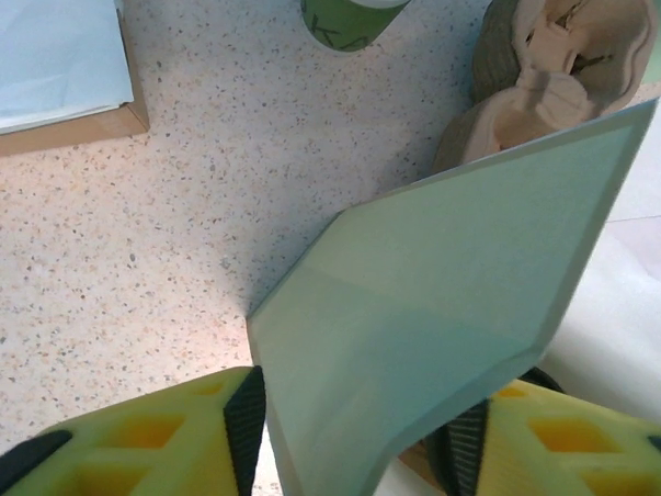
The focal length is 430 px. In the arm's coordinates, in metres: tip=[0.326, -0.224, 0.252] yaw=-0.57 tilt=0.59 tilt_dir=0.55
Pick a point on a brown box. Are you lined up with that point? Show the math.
Brown box: at (127, 120)
Spot straight below the gripper: (298, 326)
Error right in the picture ≈ -0.093 m
Error up in the picture ≈ 0.116 m
Picture right, in the arm's axes = (cos(yaw), sin(yaw)) = (cos(-0.57), sin(-0.57)) = (0.842, -0.540)
Picture up, in the arm's axes = (-sin(yaw), cos(yaw)) = (0.540, 0.842)
Move = error right · picture right + error up · picture up = -0.093 · (0.842, -0.540) + 0.116 · (0.540, 0.842) = (-0.016, 0.148) m
New position = tip + move = (0.326, -0.224) + (-0.016, 0.148) = (0.310, -0.076) m
Distance to move = √((-0.016)² + 0.148²) = 0.149 m
Lined up (within 0.02 m)? 0.149 ≥ 0.02, so no
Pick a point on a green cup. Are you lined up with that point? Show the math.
Green cup: at (344, 15)
Spot straight below the gripper: (298, 326)
Error right in the picture ≈ 0.039 m
Error up in the picture ≈ 0.182 m
Picture right, in the arm's axes = (cos(yaw), sin(yaw)) = (cos(-0.57), sin(-0.57)) = (0.842, -0.540)
Picture up, in the arm's axes = (-sin(yaw), cos(yaw)) = (0.540, 0.842)
Move = error right · picture right + error up · picture up = 0.039 · (0.842, -0.540) + 0.182 · (0.540, 0.842) = (0.131, 0.132) m
New position = tip + move = (0.326, -0.224) + (0.131, 0.132) = (0.457, -0.092) m
Distance to move = √(0.131² + 0.132²) = 0.186 m
Lined up (within 0.02 m)? 0.186 ≥ 0.02, so no
